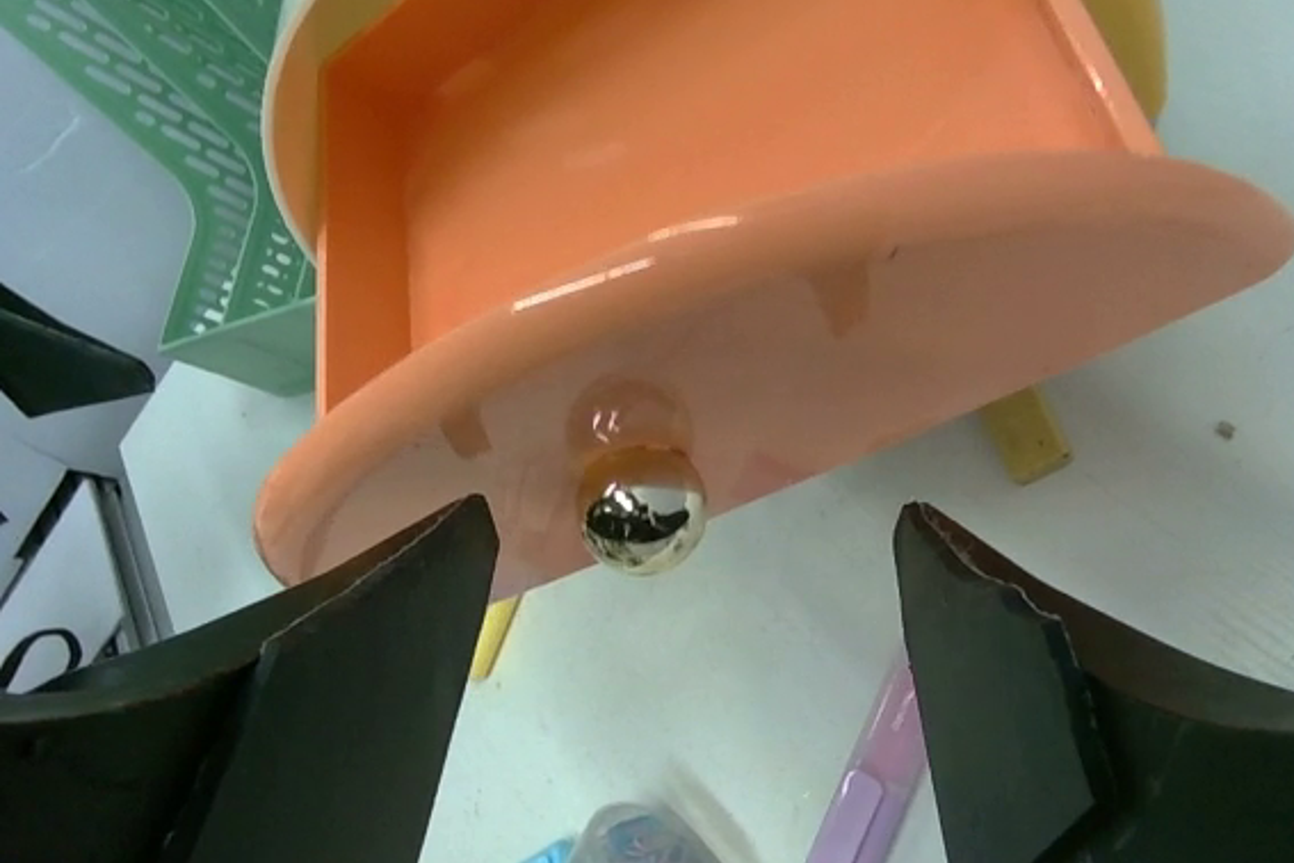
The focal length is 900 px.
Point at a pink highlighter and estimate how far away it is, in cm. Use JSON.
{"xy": [884, 765], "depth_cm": 30.5}
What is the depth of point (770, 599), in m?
0.367
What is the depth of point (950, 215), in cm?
11.1
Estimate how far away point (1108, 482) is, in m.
0.307
